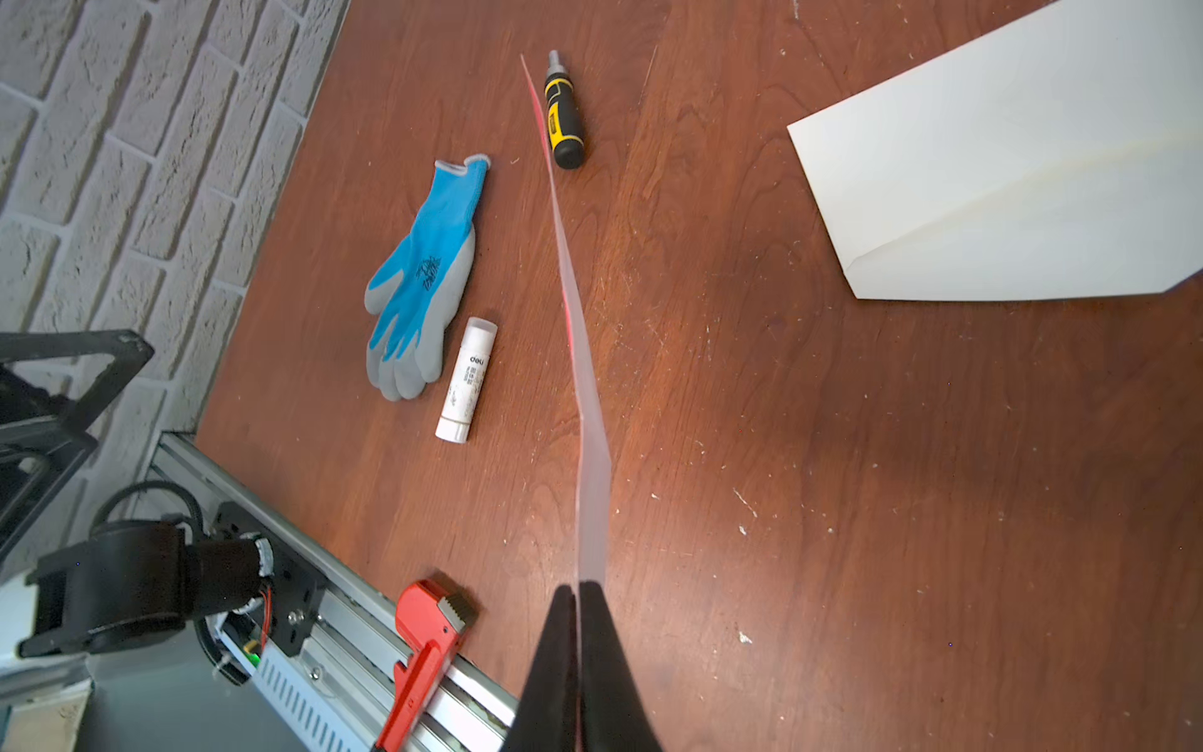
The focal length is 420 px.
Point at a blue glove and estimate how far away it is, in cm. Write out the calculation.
Pixel: (415, 288)
Endpoints: (384, 396), (451, 163)
Size in pixels = √((451 − 384)² + (396 − 163)²) = 242 px
Actual size ≈ 22.6 cm
Distance from the camera = focal length × actual size / size in pixels = 420 × 22.6 / 242 = 39.2 cm
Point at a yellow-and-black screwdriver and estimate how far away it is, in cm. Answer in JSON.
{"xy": [566, 131], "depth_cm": 34.7}
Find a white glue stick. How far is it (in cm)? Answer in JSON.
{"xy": [482, 330], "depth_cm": 35.2}
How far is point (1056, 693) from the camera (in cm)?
18.9
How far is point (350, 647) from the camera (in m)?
0.376
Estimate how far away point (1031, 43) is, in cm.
24.0
